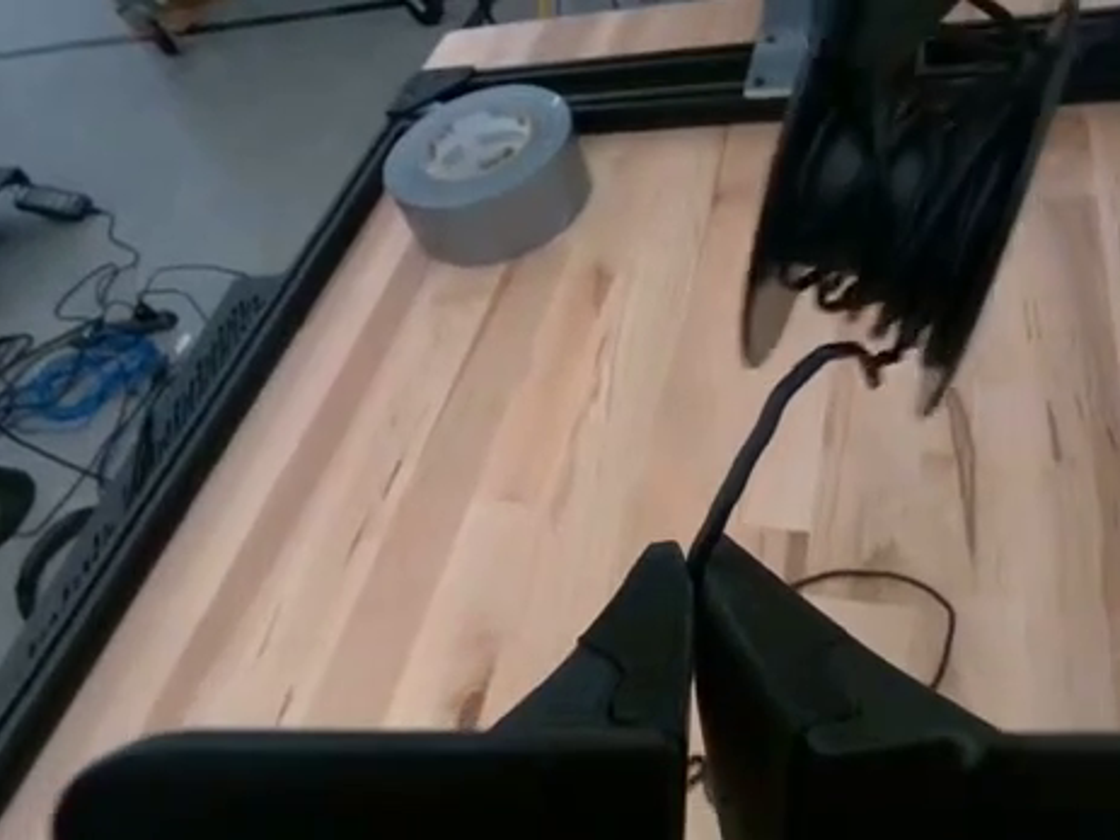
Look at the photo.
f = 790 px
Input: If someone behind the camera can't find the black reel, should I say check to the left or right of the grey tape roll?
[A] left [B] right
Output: [B]
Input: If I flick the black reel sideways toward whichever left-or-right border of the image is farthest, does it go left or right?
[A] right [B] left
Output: [B]
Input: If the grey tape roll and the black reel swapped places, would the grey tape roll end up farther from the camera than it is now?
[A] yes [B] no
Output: [B]
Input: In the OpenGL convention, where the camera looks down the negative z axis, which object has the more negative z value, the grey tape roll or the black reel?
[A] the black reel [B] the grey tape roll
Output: [B]
